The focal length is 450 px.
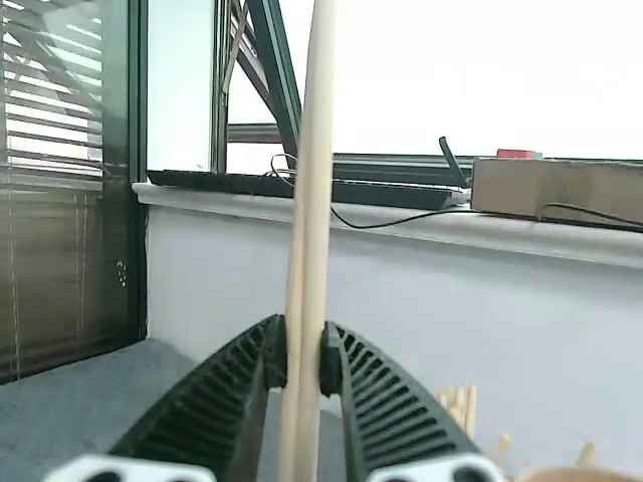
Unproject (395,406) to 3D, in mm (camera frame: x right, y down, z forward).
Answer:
(13, 34, 92)

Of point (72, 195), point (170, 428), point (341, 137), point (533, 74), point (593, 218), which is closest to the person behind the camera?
point (170, 428)

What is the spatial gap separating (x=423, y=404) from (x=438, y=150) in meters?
0.796

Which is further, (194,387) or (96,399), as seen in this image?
(96,399)

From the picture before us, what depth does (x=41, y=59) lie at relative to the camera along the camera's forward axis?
1.941 ft

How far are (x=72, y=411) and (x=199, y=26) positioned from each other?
61.0 cm

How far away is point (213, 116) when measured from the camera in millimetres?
803

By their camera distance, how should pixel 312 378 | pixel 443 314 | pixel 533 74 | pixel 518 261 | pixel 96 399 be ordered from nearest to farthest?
1. pixel 312 378
2. pixel 518 261
3. pixel 443 314
4. pixel 96 399
5. pixel 533 74

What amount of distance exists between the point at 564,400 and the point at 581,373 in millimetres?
32

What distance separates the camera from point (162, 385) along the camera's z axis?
62.0 centimetres

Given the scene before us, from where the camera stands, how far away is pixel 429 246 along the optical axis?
47.6 cm

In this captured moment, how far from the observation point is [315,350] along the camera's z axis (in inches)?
4.89

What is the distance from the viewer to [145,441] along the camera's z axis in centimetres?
8.0

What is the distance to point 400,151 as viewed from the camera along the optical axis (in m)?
0.886

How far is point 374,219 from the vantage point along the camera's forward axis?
475 mm

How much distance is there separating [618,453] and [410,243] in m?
0.267

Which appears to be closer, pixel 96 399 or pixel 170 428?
pixel 170 428

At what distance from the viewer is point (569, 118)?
718 mm

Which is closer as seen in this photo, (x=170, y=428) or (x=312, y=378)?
(x=170, y=428)

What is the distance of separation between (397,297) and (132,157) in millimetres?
465

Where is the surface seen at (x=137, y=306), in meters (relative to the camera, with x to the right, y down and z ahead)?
(-0.317, 0.106, 0.735)

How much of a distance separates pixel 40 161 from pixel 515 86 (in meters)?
0.722

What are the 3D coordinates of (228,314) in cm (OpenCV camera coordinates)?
(-15.0, 10.5, 65.0)
